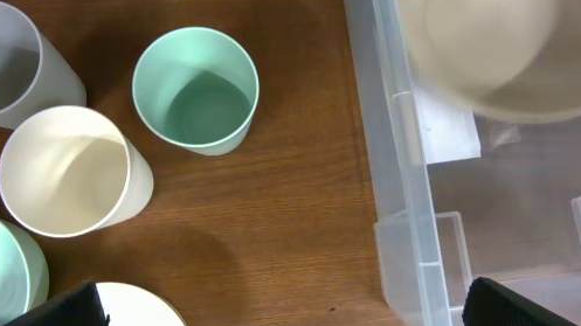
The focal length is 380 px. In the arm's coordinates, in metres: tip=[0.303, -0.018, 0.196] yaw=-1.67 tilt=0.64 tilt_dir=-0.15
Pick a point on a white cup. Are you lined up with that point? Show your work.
White cup: at (75, 173)
Where the gripper would land if lowered vertically: (277, 259)
Error right in the image ≈ -0.154 m
Error up in the image ≈ 0.063 m
Image right, in the arm's axes = (cos(yaw), sin(yaw)) = (cos(-1.67), sin(-1.67)) = (-0.099, -0.995)
Image up, in the arm's axes = (-sin(yaw), cos(yaw)) = (0.995, -0.099)
Move = error right × image right + error up × image up = -0.154 × (-0.099, -0.995) + 0.063 × (0.995, -0.099) = (0.078, 0.147) m
New position = tip + move = (0.303, -0.018) + (0.078, 0.147) = (0.381, 0.129) m
Distance to move = √(0.078² + 0.147²) = 0.166 m
Lined up (within 0.02 m)? 0.166 ≥ 0.02, so no
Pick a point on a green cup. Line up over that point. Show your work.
Green cup: at (195, 82)
Where the gripper would land if lowered vertically: (277, 259)
Error right in the image ≈ -0.066 m
Error up in the image ≈ 0.136 m
Image right, in the arm's axes = (cos(yaw), sin(yaw)) = (cos(-1.67), sin(-1.67)) = (-0.099, -0.995)
Image up, in the arm's axes = (-sin(yaw), cos(yaw)) = (0.995, -0.099)
Move = error right × image right + error up × image up = -0.066 × (-0.099, -0.995) + 0.136 × (0.995, -0.099) = (0.142, 0.052) m
New position = tip + move = (0.303, -0.018) + (0.142, 0.052) = (0.445, 0.034) m
Distance to move = √(0.142² + 0.052²) = 0.151 m
Lined up before moving (within 0.02 m)? 0.151 ≥ 0.02, so no
